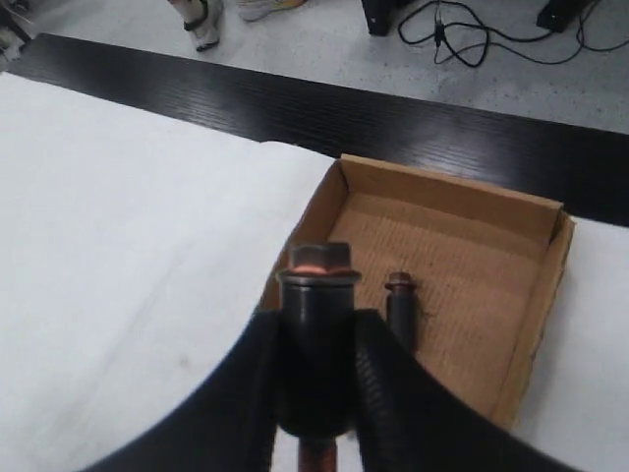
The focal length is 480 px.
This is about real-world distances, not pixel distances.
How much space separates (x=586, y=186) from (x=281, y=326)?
0.276 m

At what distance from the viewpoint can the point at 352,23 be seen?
1393 millimetres

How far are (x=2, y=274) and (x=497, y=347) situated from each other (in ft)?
1.342

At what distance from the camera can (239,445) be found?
65 mm

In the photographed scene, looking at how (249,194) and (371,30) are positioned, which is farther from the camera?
(371,30)

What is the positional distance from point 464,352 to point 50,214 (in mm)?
372

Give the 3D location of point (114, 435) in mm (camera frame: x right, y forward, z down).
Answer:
(-138, 332, 151)

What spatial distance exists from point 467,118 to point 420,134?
0.117 feet

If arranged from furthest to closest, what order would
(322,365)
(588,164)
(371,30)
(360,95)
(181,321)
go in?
(371,30) → (360,95) → (181,321) → (588,164) → (322,365)

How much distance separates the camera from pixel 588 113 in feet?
3.463

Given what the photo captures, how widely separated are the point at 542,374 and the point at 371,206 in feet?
0.486

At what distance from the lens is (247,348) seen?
95 mm

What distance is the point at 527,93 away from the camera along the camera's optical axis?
1123 mm

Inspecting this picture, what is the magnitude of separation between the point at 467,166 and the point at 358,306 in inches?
4.92

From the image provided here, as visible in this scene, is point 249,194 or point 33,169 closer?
point 249,194

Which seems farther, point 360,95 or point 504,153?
point 360,95

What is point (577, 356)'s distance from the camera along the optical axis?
27.0 cm

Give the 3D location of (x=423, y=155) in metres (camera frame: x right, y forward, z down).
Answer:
(0.079, 0.353, -0.043)

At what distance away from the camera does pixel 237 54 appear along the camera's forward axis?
1.480 m

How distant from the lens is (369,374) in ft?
0.308

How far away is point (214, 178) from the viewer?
1.316 ft

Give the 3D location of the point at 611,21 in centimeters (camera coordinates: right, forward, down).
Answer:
(70.0, 114.5, -45.6)

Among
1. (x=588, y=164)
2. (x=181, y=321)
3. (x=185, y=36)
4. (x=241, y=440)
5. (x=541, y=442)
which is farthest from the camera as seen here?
(x=185, y=36)
